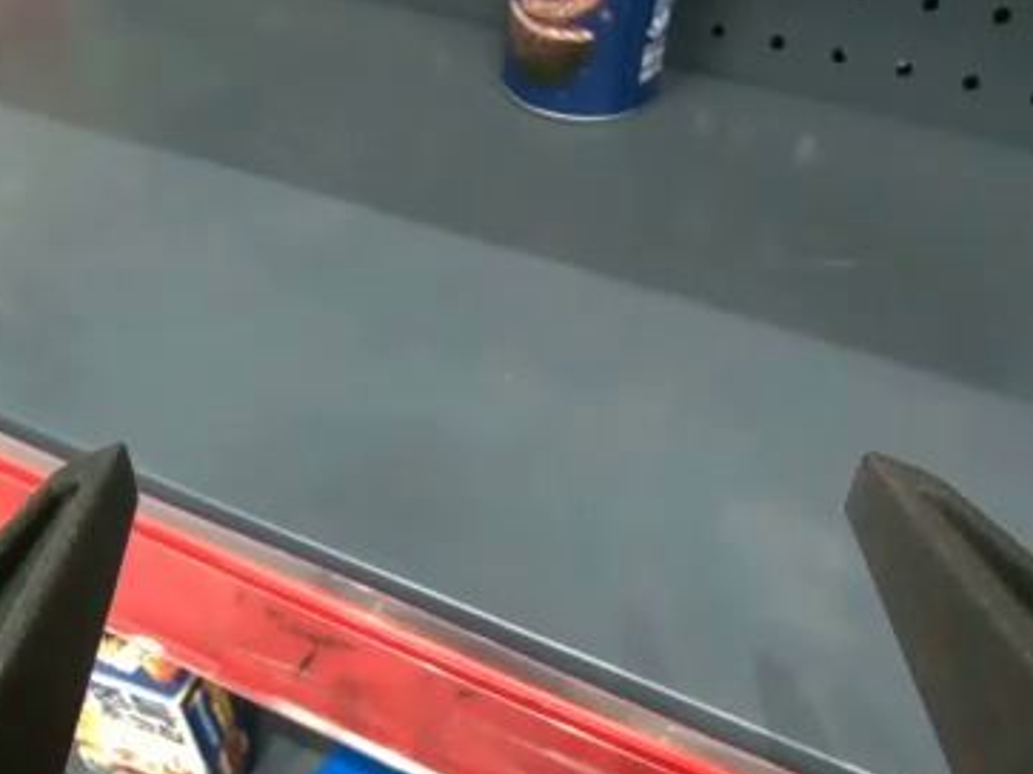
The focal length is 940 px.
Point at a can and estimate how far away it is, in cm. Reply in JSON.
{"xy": [586, 38], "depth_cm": 35.6}
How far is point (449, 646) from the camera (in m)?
0.237
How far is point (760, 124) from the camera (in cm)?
38.6
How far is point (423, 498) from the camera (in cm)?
26.5
